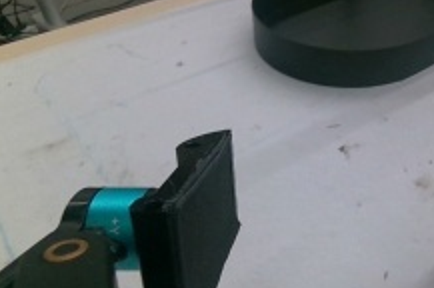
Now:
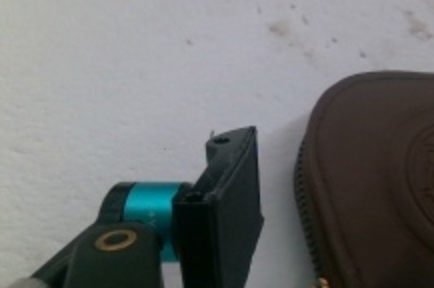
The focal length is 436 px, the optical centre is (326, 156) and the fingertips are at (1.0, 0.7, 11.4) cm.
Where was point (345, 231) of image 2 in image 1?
out of view
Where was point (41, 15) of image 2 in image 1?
[262, 200]
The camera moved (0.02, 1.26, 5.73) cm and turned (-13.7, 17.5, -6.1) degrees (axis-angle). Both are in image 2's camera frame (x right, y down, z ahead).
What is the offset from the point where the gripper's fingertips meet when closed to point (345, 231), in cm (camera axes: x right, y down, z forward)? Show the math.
Same point in image 1: out of view, so can't triangulate
Depth ~ 12.8 cm
Right of the camera = (x - centre x) * depth / focal length = (345 - 326) * 12.8 / 436 = 0.6 cm
Down from the camera = (y - centre y) * depth / focal length = (231 - 156) * 12.8 / 436 = 2.2 cm
Offset = (right, down, depth) - fingertips = (0.6, 2.2, 12.8) - (1.0, 0.7, 11.4) = (-0.4, 1.5, 1.4) cm
Between the fingers? no
